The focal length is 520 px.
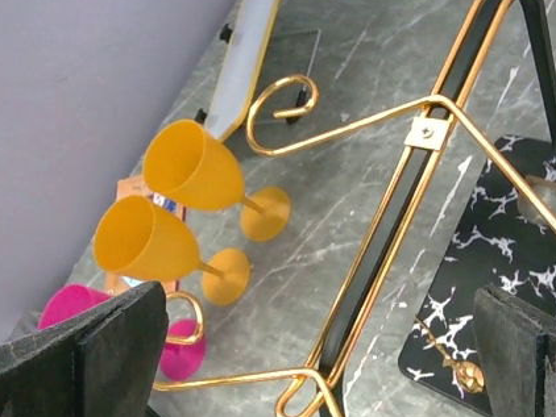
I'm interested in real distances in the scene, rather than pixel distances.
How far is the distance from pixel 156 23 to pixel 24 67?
0.682ft

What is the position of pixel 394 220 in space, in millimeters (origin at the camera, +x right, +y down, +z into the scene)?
(56, 6, 246)

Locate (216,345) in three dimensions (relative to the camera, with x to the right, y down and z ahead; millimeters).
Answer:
(-72, 165, 627)

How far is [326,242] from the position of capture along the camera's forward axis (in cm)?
59.8

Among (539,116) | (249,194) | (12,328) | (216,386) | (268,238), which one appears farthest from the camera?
(12,328)

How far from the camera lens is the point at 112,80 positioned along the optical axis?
0.826 metres

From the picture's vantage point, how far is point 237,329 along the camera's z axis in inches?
24.38

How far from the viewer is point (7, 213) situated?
30.88 inches

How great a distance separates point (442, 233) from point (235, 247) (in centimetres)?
26.8

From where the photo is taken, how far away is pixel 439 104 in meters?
0.254

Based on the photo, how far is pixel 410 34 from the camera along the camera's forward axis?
25.64 inches

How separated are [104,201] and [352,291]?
2.347 ft

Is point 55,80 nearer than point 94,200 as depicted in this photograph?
Yes

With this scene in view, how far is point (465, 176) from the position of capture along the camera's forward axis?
53.3 centimetres

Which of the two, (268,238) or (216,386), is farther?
(268,238)

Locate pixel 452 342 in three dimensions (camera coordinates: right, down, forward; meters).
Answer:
(0.160, 0.123, 0.456)

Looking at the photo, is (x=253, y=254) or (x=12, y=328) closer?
(x=253, y=254)

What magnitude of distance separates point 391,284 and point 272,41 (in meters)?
0.437

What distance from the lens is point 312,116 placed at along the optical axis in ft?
2.250

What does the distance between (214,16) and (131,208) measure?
18.93 inches

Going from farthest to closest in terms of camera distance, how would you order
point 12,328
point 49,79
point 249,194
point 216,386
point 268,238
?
1. point 12,328
2. point 49,79
3. point 249,194
4. point 268,238
5. point 216,386

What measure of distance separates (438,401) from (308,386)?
140 mm

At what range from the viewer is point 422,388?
0.473 meters
